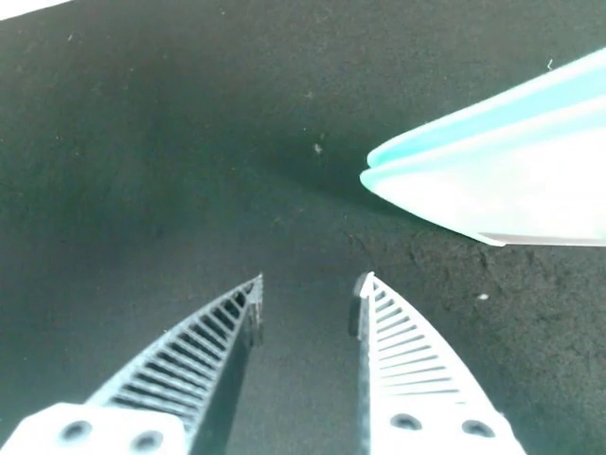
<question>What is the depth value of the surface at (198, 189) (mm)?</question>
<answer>Looks like 313 millimeters.</answer>
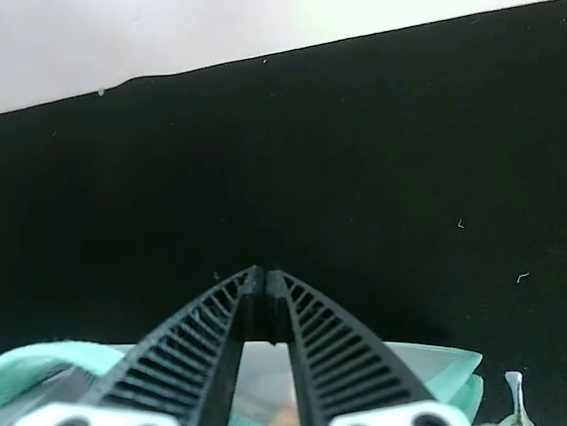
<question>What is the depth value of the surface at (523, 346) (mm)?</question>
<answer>Looks like 275 millimeters.</answer>
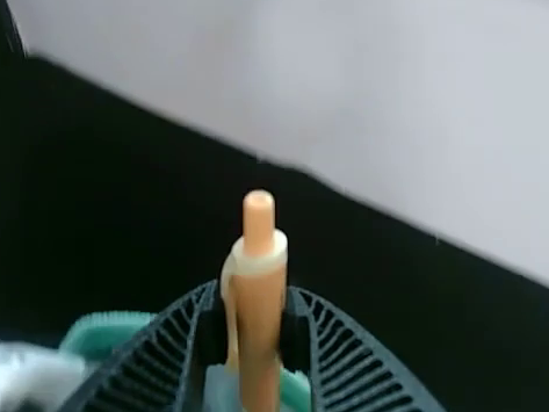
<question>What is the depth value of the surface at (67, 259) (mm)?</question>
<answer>Looks like 455 millimeters.</answer>
